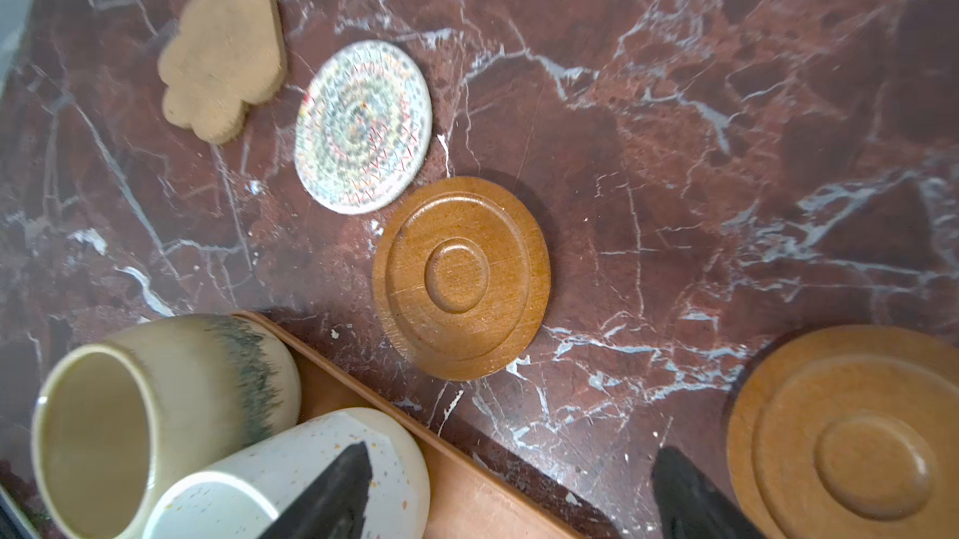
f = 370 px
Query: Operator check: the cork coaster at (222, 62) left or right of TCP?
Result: Looks like left.
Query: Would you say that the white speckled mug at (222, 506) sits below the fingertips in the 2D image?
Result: Yes.
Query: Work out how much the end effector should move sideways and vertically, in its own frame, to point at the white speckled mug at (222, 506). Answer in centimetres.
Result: Move the gripper 13 cm to the left and 9 cm down.
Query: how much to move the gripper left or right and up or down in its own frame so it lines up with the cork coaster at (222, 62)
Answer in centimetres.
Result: In the gripper frame, pointing the fingers straight at the cork coaster at (222, 62) calls for a shift of 21 cm to the left and 8 cm up.
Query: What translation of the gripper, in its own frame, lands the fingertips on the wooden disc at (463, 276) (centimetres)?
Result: The fingertips will meet the wooden disc at (463, 276) after a gripper-frame move of 2 cm to the left, 2 cm down and 13 cm forward.
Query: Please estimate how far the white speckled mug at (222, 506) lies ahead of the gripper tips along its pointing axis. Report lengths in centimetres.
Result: About 4 cm along the axis.
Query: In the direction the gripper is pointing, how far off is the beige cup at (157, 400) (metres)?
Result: The beige cup at (157, 400): 0.06 m.
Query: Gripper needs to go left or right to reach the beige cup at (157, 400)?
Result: Should be left.
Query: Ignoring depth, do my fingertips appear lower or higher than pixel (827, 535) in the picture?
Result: The fingertips are higher in the picture.
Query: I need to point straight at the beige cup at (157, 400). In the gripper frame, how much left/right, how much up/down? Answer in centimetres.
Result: To line the gripper up with the beige cup at (157, 400) in its own frame, it should move 15 cm to the left and 4 cm down.
